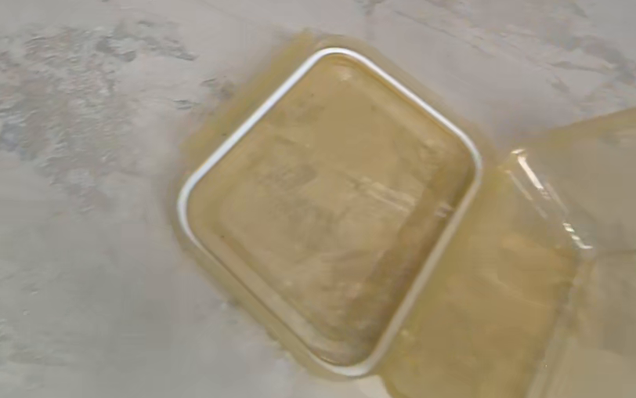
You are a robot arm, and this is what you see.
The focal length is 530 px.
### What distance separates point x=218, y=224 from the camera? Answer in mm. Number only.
262

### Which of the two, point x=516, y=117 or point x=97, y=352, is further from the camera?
point x=516, y=117

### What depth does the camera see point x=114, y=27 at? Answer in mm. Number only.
295

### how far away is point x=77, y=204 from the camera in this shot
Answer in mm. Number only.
240

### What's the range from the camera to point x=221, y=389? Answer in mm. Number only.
229

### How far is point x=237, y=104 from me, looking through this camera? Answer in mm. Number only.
299

